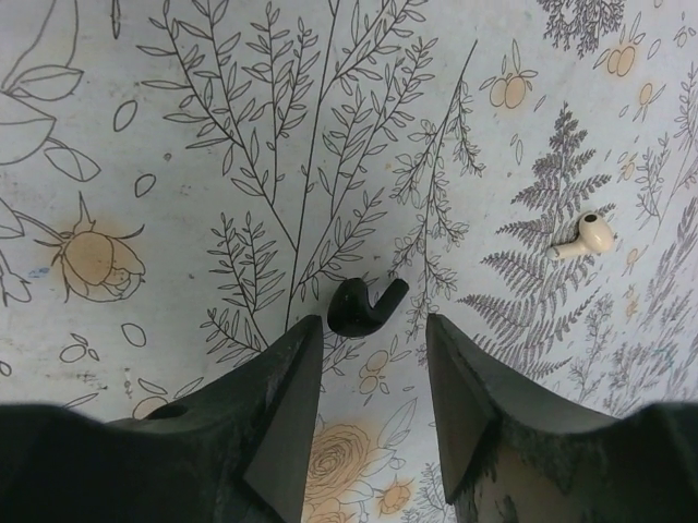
Pixel (308, 367) sits 117 mm from the camera.
Seen from the camera, of pixel (658, 470) and pixel (635, 194) the further one is pixel (635, 194).
From the viewpoint of this photo, pixel (375, 440) is 193 mm away.
The z-distance from the camera to pixel (633, 41) is 174 mm.
